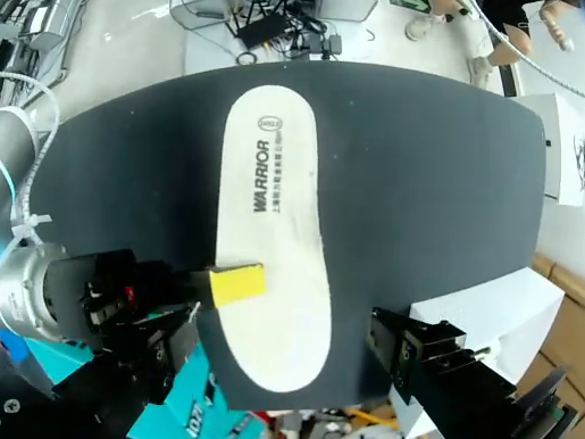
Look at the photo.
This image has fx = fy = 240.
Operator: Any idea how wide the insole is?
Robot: 7.4 cm.
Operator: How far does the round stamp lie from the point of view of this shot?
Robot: 15.9 cm.
